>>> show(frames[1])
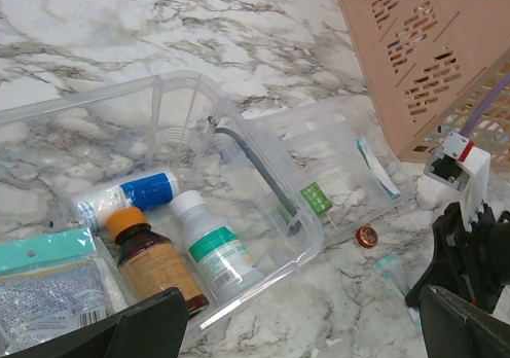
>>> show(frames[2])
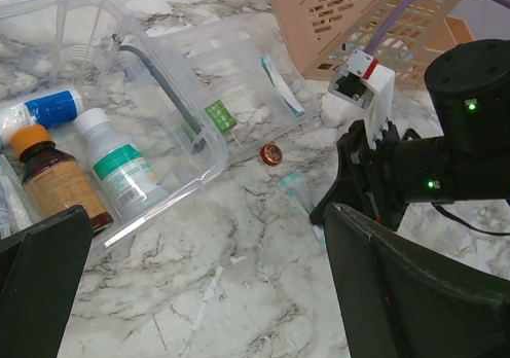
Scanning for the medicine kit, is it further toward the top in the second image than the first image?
yes
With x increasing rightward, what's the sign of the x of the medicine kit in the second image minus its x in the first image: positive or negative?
negative
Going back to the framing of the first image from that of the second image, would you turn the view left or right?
left
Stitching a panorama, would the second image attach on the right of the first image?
yes
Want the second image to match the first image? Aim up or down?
up
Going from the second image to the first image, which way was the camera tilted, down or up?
up
